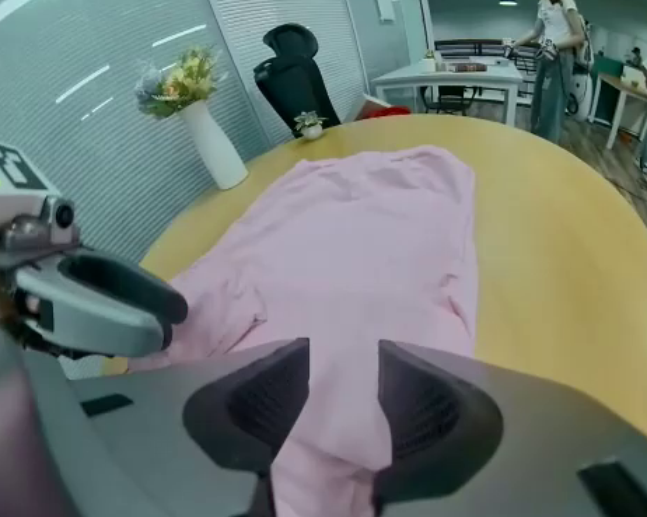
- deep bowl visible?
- no
- In terms of depth, which comes first from the camera: the point at (196, 294) or the black office chair at pixel (296, 80)? Use a full sentence.
- Of the two, the point at (196, 294) and the black office chair at pixel (296, 80), the one nearest the camera is the point at (196, 294).
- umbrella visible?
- no
